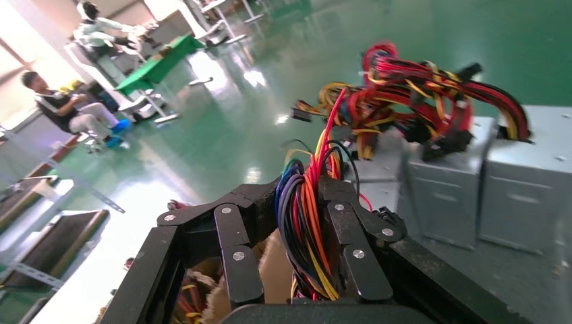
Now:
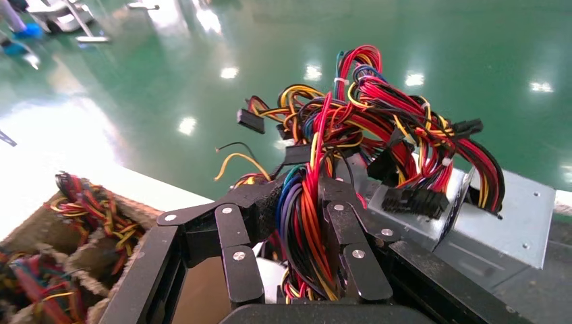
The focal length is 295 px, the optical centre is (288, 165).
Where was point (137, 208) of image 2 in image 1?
hidden
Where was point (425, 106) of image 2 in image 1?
[430, 66]
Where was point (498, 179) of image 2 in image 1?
[518, 109]
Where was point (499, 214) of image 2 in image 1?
[530, 140]
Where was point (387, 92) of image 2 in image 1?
[397, 64]
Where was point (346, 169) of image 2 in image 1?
[387, 142]
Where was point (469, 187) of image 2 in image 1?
[499, 127]
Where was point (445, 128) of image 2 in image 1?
[451, 77]
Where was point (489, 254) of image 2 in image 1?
[529, 175]
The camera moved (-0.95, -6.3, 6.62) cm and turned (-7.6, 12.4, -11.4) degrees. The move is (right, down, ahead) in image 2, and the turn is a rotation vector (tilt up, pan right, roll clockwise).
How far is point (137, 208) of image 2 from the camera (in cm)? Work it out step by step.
In image 1: hidden, so can't triangulate
Depth by eye ~ 38.3 cm
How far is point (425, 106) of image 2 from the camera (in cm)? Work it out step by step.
In image 1: (430, 66)
Lens distortion: small
With the camera's turn undone = (430, 66) rotated by (7.6, -12.4, 11.4) degrees = (382, 54)
Parallax in y = 54 - 106 = -52 px
Pixels from centre = 54 - 165 = -111 px
Depth = (focal length * move down - pixels from centre * move ahead) / parallax = (295 * (-6.3) - (-111) * 6.62) / (-52) = (-1858.5 - (-734.82)) / (-52) = -1123.68 / (-52) = 21.6 cm
